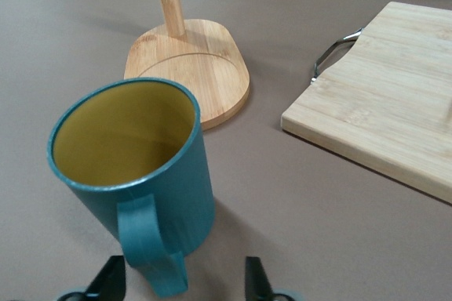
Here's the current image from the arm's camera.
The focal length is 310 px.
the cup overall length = 0.120 m
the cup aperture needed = 0.070 m
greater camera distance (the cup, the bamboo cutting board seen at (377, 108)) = the bamboo cutting board
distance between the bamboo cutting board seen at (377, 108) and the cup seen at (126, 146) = 0.206 m
